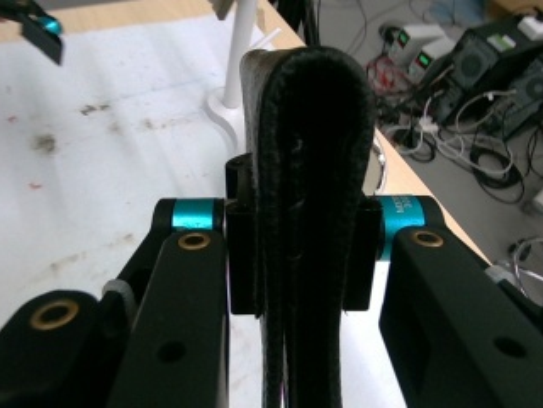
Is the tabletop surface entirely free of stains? No, it has several stains.
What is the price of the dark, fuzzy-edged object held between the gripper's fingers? The photo cannot show its price.
For this image, is the camera closer to the folded pouch at (307, 169) or not, when compared with the spot at pixel (436, 133)? Yes
Work out how far the spot at pixel (474, 213) is from the camera's viewpoint. 1.37 m
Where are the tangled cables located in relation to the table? On the floor beside the table.
Work out how far the spot at pixel (489, 94) is from the camera's viewpoint. 1.44 m
